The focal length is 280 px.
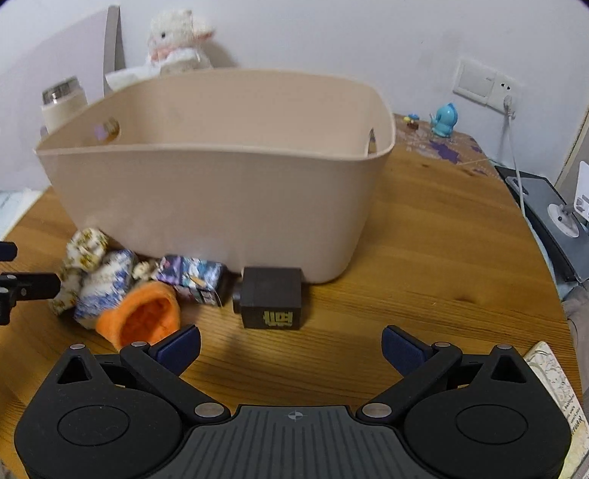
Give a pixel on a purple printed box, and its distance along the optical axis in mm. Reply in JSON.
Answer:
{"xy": [192, 278], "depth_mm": 191}

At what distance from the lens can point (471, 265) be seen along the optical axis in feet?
0.810

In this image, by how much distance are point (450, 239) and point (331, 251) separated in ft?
0.541

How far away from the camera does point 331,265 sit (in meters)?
0.201

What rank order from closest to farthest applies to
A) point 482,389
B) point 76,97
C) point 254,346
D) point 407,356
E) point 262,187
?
point 482,389 → point 407,356 → point 262,187 → point 254,346 → point 76,97

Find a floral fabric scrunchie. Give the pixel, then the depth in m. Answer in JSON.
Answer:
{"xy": [83, 249], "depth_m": 0.185}

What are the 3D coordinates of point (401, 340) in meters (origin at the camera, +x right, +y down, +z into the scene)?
(0.045, 0.041, 0.107)

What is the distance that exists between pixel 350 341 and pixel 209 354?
9.8cm

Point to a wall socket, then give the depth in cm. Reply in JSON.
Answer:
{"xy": [487, 80], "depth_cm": 43.0}

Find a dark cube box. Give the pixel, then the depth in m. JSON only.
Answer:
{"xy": [271, 298], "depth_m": 0.175}

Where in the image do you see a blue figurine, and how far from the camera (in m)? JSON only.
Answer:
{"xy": [442, 121], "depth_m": 0.463}

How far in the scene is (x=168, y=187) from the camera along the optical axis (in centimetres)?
15.5

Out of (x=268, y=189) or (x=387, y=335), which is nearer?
(x=387, y=335)

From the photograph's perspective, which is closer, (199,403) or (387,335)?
(199,403)

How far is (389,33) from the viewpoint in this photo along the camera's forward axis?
43.2 centimetres

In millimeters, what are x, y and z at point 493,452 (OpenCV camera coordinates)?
(40, 41, 33)

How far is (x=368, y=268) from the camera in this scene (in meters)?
0.236

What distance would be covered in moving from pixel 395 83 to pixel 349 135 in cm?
33.0

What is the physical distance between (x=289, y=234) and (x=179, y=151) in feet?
0.268

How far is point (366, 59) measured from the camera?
482mm

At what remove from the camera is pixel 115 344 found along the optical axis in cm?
14.6

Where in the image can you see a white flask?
(65, 103)

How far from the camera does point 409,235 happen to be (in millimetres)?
269
